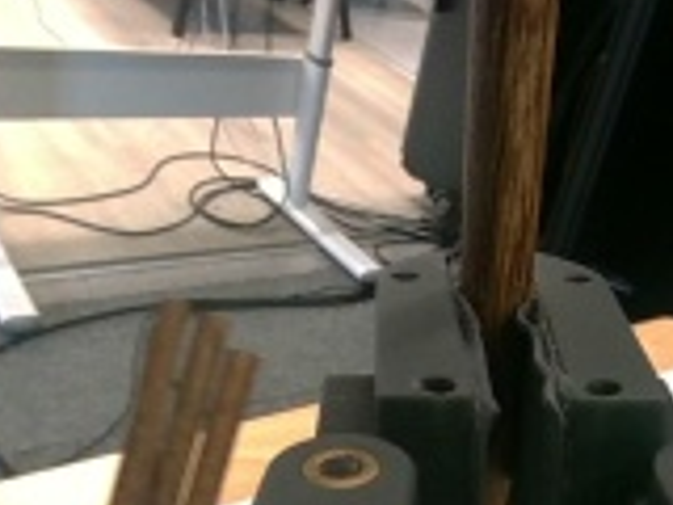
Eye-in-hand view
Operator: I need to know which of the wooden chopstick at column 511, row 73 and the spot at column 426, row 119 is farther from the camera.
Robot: The spot at column 426, row 119, it's more distant.
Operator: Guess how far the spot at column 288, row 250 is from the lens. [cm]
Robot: Estimated at 216cm.
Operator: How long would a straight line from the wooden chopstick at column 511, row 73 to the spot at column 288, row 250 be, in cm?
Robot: Best guess: 207cm.
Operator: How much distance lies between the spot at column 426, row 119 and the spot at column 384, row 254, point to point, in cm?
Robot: Roughly 37cm in a straight line.
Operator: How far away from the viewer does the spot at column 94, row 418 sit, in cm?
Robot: That's 151cm.
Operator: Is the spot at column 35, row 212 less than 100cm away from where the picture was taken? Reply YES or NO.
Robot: NO
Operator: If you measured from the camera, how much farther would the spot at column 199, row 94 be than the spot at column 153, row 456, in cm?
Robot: By about 185cm.
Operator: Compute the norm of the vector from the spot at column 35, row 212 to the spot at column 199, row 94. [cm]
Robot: Looks like 46cm.
